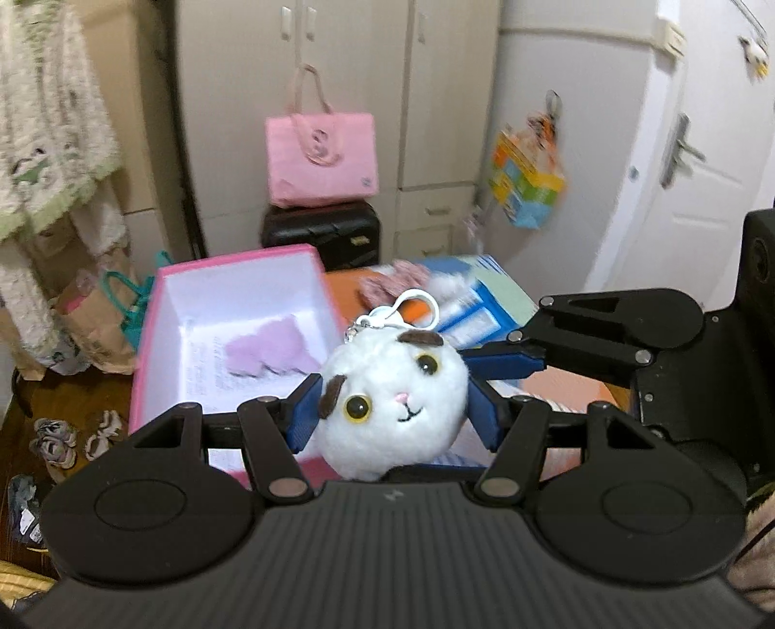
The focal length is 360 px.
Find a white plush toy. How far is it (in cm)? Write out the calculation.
Pixel: (391, 407)
Endpoints: (321, 399), (464, 411)
Size in the image = sqrt((464 - 321)**2 + (411 - 399)**2) = 144 px
Actual size ~ 5.6 cm
Distance = focal length * actual size / size in the image = 360 * 5.6 / 144 = 14.0 cm
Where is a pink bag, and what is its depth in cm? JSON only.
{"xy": [321, 156], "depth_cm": 96.4}
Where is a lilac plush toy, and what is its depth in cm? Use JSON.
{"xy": [275, 348], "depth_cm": 40.6}
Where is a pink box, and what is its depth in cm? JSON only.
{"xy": [208, 302], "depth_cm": 43.8}
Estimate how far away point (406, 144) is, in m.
1.166
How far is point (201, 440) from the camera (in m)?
0.074
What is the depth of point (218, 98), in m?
0.828
